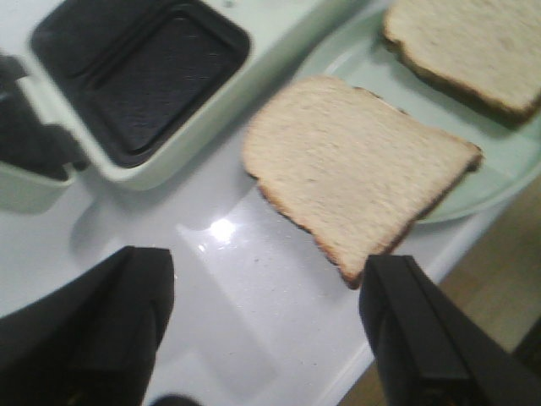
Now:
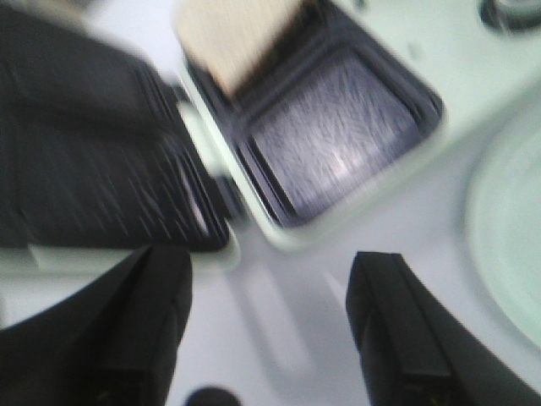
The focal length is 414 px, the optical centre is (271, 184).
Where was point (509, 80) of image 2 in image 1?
[298, 16]
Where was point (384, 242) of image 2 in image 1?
[226, 181]
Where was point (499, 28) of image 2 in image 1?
out of view
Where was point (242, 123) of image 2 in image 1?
[81, 89]
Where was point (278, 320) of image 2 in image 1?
hidden
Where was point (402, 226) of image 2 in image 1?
[241, 163]
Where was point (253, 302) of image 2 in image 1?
hidden
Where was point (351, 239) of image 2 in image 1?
[198, 186]
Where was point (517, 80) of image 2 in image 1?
[305, 17]
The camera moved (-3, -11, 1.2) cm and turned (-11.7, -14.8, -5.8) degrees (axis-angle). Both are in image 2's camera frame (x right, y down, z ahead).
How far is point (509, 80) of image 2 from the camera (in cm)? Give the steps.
In image 1: (298, 16)
Lens distortion: small
Without the rotation = (298, 16) rotated by (11.7, 14.8, 5.8) degrees = (446, -98)
Shift in y = -98 − 80 = -178 px
Pixels from centre = -98 − 184 = -282 px
Depth = (focal length × move down − pixels from centre × move ahead) ÷ shift = (414 × (-11) − (-282) × 1.2) ÷ (-178) = (-4554 − (-338.4)) ÷ (-178) = -4215.6 ÷ (-178) = 23.7 cm
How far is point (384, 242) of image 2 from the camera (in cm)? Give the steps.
In image 1: (226, 181)
Lens distortion: small
Without the rotation = (226, 181) rotated by (11.7, 14.8, 5.8) degrees = (339, 95)
Shift in y = 95 − 242 = -147 px
Pixels from centre = 95 − 184 = -89 px
Depth = (focal length × move down − pixels from centre × move ahead) ÷ shift = (414 × (-11) − (-89) × 1.2) ÷ (-147) = (-4554 − (-106.8)) ÷ (-147) = -4447.2 ÷ (-147) = 30.3 cm
